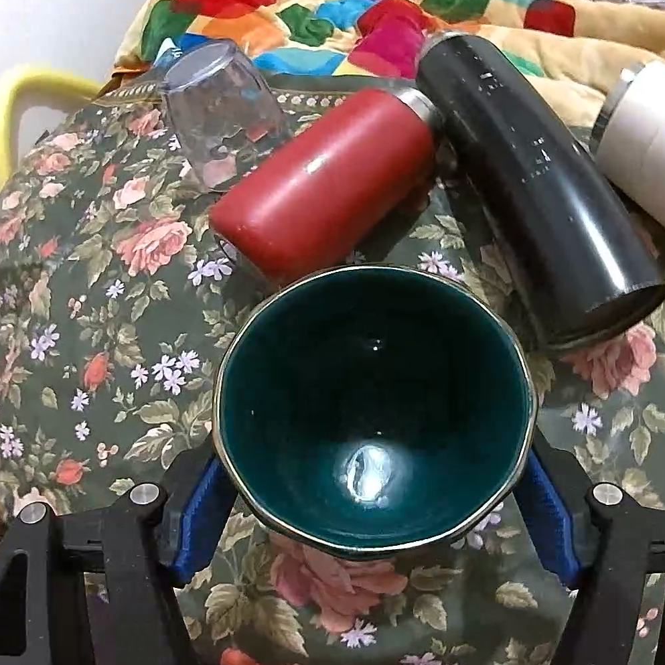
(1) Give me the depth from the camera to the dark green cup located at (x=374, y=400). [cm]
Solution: roughly 12.6 centimetres
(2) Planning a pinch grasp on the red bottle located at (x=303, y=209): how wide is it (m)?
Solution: roughly 0.056 metres
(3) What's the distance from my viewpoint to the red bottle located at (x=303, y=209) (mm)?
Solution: roughly 164 millimetres
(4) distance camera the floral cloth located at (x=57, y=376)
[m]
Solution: roughly 0.199 metres
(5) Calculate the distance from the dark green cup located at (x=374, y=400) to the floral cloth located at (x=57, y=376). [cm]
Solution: roughly 20.7 centimetres
